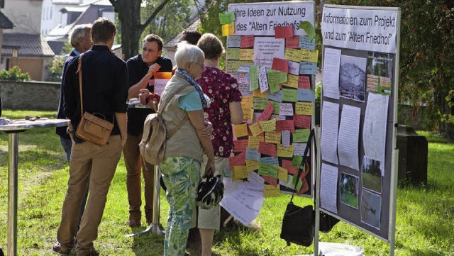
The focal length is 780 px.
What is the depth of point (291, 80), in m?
6.734
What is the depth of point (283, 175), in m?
6.922
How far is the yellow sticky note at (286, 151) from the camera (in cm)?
687.9
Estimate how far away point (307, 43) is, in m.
6.617
